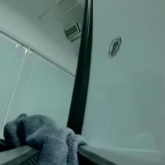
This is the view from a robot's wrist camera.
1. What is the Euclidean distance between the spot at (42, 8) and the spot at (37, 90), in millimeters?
Best guess: 1377 millimeters.
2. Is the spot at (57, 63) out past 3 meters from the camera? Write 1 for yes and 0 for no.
0
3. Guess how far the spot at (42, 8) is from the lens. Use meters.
It's about 1.636 meters away.
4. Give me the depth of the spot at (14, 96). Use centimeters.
Looks like 117.7 centimeters.
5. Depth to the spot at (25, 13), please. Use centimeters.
About 140.5 centimeters.
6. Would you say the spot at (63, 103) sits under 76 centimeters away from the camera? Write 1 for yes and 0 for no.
0
